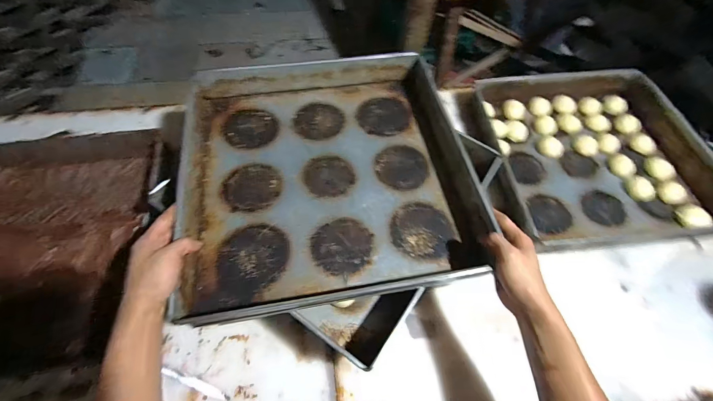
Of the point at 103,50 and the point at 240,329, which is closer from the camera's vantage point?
the point at 240,329

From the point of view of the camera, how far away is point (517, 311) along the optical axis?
14.90 inches

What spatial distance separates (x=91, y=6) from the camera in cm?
205.4

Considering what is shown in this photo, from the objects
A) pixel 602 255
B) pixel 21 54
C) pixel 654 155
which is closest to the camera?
pixel 602 255

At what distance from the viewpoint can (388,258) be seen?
44.7 cm

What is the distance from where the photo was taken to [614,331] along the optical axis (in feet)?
1.77

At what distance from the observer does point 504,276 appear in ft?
1.23

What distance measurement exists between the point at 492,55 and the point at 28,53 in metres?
2.41

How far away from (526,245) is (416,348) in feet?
0.83

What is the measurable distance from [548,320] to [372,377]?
275mm

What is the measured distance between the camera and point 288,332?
1.698 ft

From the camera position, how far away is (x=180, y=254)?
14.51 inches

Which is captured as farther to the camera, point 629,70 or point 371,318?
point 629,70

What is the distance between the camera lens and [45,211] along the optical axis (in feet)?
1.94

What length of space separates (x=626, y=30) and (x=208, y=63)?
244.6 centimetres

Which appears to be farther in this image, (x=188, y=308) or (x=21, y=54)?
(x=21, y=54)

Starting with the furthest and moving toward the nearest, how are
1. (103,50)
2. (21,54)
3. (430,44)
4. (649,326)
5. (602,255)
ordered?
1. (103,50)
2. (21,54)
3. (430,44)
4. (602,255)
5. (649,326)

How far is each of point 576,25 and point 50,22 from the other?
2659mm

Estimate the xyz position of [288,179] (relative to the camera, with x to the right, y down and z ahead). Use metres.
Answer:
(-0.107, -0.033, 0.505)

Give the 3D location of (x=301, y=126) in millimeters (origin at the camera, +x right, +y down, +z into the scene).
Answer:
(-95, -129, 560)

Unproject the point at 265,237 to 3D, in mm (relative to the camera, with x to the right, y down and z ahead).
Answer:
(-128, 52, 454)

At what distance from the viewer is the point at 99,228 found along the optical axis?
50.9 centimetres

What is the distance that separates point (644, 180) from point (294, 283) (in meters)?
0.74
